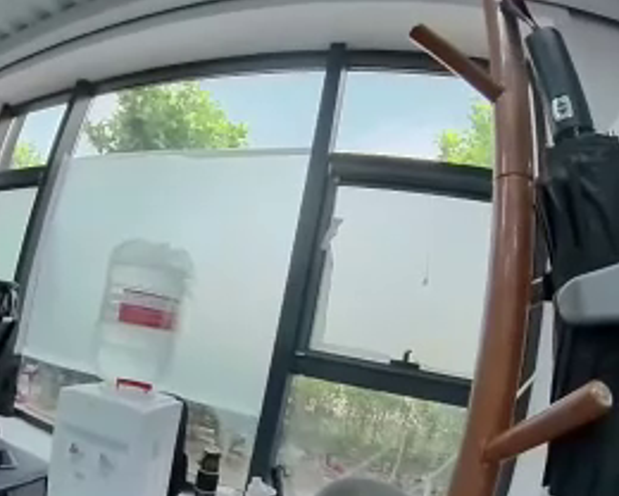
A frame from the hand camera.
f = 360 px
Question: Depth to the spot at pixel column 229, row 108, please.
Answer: 1.85 meters

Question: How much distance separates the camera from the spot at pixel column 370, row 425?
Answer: 1.26 meters

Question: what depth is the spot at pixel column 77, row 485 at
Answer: 0.74 meters

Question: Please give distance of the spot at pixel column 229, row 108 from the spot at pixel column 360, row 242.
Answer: 1.00 meters

